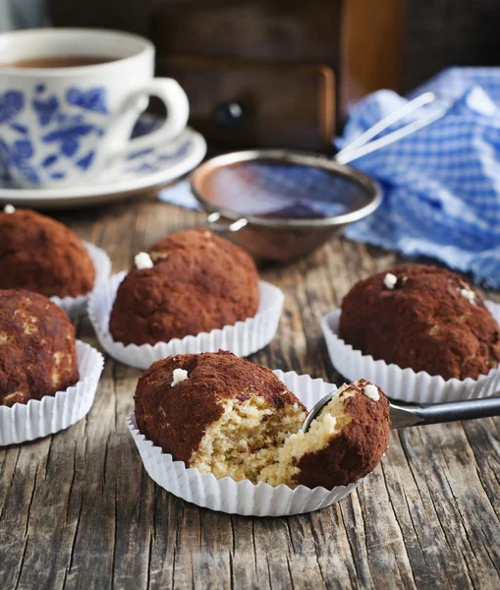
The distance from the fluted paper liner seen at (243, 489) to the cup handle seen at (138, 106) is 25 centimetres.
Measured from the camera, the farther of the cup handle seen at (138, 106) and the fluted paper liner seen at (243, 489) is the cup handle.
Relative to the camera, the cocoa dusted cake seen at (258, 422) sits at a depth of 39 centimetres.
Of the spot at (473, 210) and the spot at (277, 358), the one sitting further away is the spot at (473, 210).
